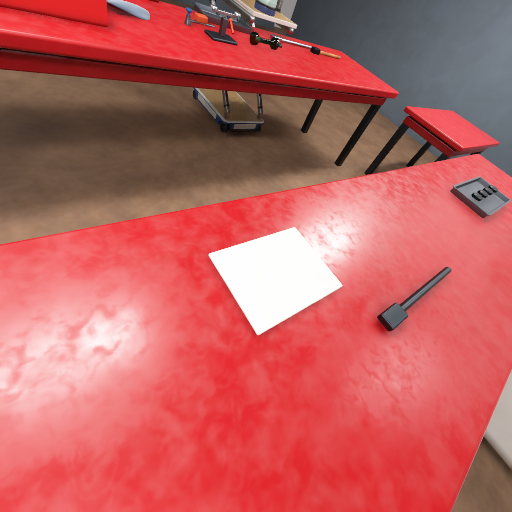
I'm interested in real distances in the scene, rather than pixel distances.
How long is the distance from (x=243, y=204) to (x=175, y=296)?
34.3 cm

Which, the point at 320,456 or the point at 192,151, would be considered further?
the point at 192,151

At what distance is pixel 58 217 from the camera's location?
1468mm

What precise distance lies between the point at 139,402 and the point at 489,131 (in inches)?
220.17

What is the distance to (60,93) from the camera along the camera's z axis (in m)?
2.15

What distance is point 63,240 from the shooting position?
0.49m

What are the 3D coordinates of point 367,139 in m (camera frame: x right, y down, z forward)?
(1.701, -1.777, 3.918)

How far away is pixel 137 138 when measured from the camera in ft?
6.97

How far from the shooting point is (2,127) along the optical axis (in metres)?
1.73

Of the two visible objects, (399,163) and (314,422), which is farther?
(399,163)

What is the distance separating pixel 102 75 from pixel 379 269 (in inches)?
54.94

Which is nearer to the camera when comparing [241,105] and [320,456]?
[320,456]

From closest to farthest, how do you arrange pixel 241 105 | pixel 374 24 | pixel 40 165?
pixel 40 165, pixel 241 105, pixel 374 24

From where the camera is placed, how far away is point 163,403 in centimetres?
39.1

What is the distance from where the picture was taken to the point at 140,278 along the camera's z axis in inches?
19.56

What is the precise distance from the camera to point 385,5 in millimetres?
4518

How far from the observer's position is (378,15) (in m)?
4.64

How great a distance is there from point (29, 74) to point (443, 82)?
553.0 centimetres

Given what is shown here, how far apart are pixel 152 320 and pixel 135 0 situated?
1.98 metres

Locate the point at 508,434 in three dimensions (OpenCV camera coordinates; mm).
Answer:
(1327, 938, 1350)

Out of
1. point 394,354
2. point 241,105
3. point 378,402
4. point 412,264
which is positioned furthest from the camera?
point 241,105

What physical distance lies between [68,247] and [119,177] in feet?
5.06

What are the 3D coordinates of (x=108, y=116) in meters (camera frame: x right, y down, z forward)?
(-1.247, -1.180, 2.172)
